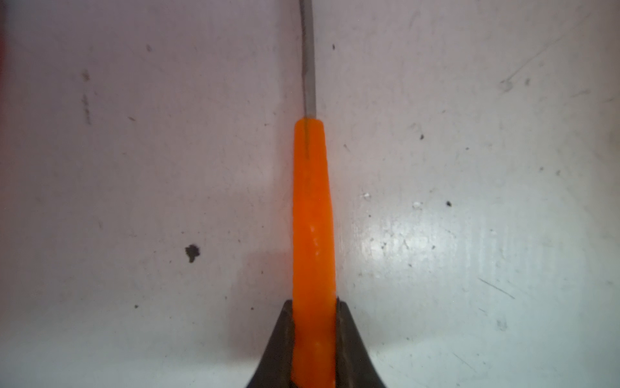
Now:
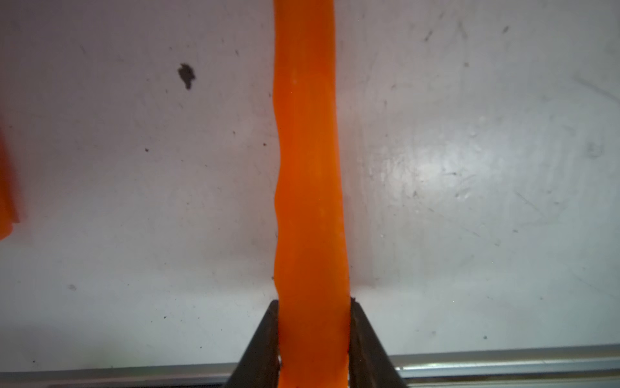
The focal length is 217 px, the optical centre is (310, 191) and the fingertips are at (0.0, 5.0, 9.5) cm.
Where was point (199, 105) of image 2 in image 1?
[198, 274]
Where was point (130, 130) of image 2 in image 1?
[124, 289]
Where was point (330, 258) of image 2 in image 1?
out of view
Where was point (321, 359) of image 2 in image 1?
out of view
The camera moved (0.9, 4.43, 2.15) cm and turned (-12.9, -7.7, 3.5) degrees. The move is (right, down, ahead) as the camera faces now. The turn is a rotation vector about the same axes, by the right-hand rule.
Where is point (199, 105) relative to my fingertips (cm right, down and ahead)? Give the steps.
Same point in image 1: (198, 274)
Lens distortion: small, but non-square pixels can throw off triangulation
Depth by eye ≈ 8.2 cm
Right of the camera ≈ -4.2 cm
Down from the camera ≈ -3.0 cm
From the fingertips = (right, down, depth) - fingertips = (-4.2, -3.0, 8.2) - (0.0, 5.0, 9.5) = (-4.2, -8.0, -1.3) cm
Is that point where the fingertips would close? no
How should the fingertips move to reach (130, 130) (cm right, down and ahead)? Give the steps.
Same point in image 1: (124, 289)
Lens distortion: small
Without the rotation = (124, 289) rotated by (12.9, 7.7, -3.5) degrees = (184, 237)
Shift in y = 237 - 130 = 107 px
Pixels from centre = 237 - 191 = 46 px
Depth = (focal length · move down - pixels from centre · move ahead) / shift = (217 · 4.43 - 46 · 2.15) / 107 = (961.31 - 98.9) / 107 = 862.41 / 107 = 8.1 cm
Right of the camera ≈ -6.7 cm
Down from the camera ≈ -2.1 cm
From the fingertips = (right, down, depth) - fingertips = (-6.7, -2.1, 8.1) - (0.0, 5.0, 9.5) = (-6.7, -7.1, -1.4) cm
Is that point where the fingertips would close? no
